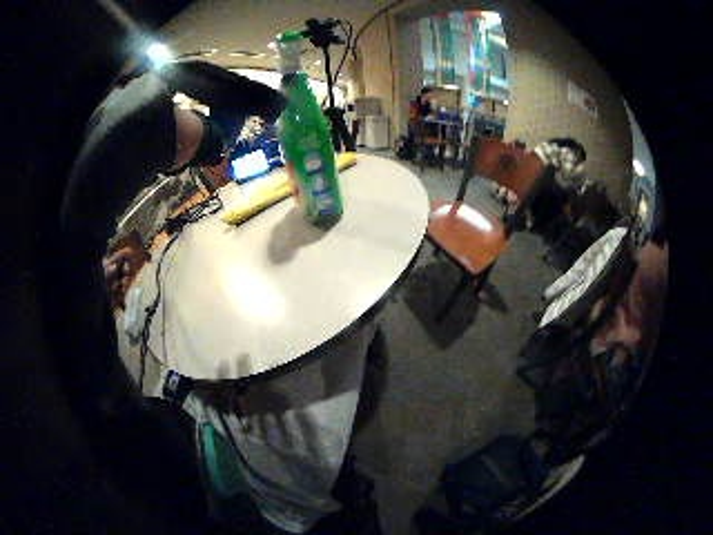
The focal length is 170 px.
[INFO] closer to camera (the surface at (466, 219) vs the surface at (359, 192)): the surface at (359, 192)
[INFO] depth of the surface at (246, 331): 5.9 inches
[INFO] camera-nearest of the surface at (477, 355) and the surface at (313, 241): the surface at (313, 241)
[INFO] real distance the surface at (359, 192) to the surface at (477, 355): 38.1 inches
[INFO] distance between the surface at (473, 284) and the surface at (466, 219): 19.2 inches
